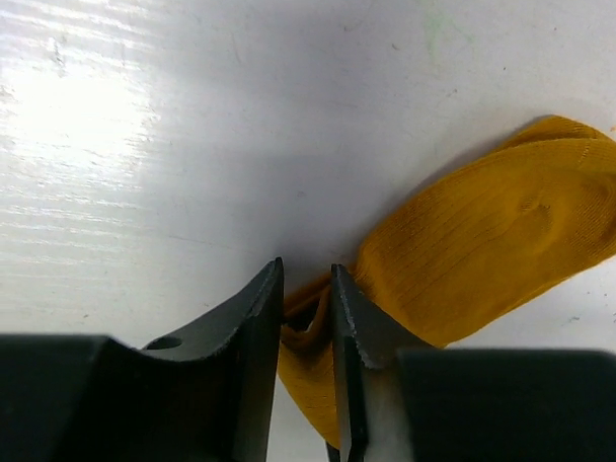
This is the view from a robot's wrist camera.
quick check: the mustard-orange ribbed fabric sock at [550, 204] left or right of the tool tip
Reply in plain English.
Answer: To line up with the mustard-orange ribbed fabric sock at [550, 204], the gripper must shift right.
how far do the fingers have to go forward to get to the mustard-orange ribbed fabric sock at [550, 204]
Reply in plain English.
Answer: The axial distance from the jaws to the mustard-orange ribbed fabric sock at [550, 204] is 0.029 meters.
